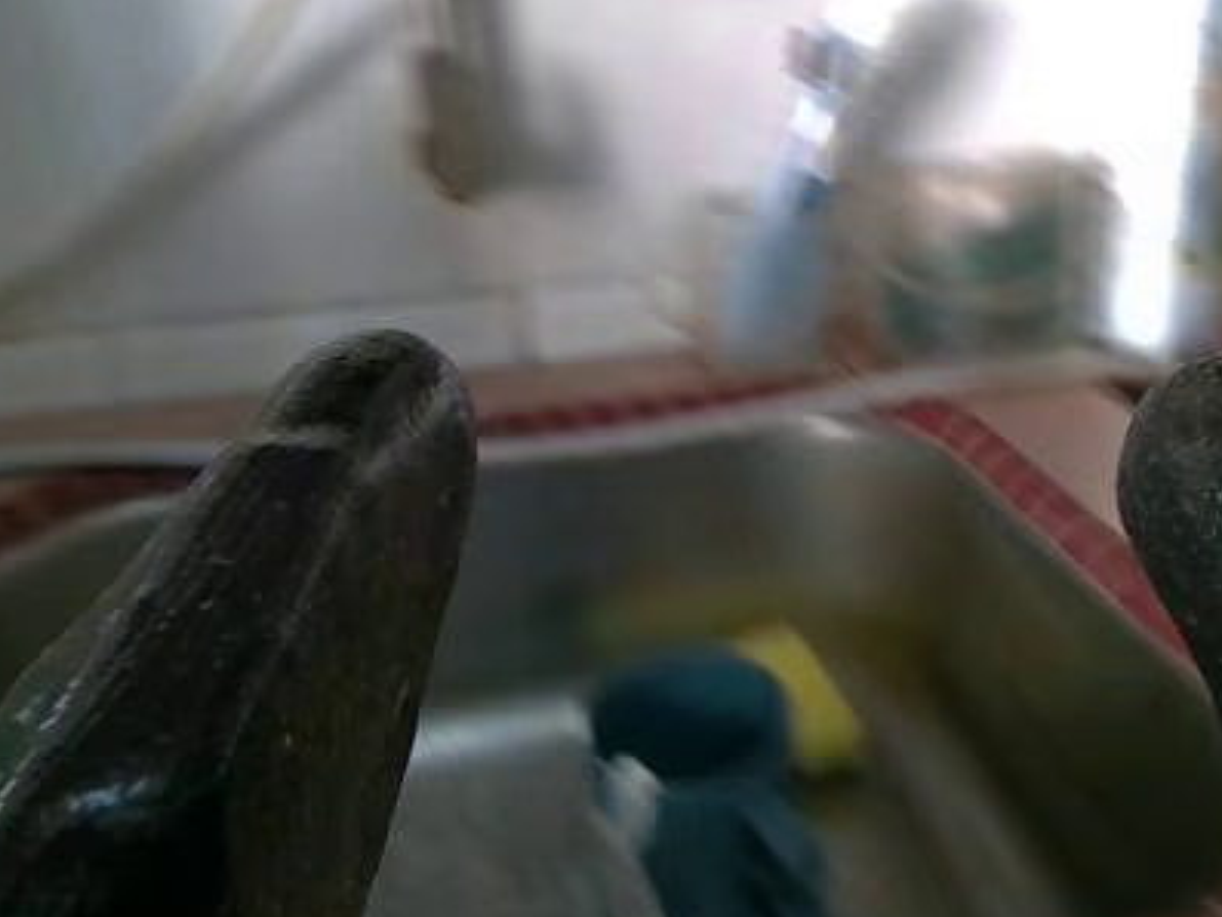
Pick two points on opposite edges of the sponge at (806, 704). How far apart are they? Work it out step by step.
Actual size ~ 7.8 cm
Edges: (764, 625), (841, 769)
Size in pixels = sqrt((841 - 764)**2 + (769 - 625)**2) = 163 px
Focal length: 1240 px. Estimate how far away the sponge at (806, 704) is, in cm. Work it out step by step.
Distance from the camera = focal length * actual size / size in pixels = 1240 * 7.8 / 163 = 59.3 cm
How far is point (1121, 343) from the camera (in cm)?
60.0
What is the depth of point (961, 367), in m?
0.555
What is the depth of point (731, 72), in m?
0.607
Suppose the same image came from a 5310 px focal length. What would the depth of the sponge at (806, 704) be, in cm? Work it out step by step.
Distance from the camera = focal length * actual size / size in pixels = 5310 * 7.8 / 163 = 254.1 cm
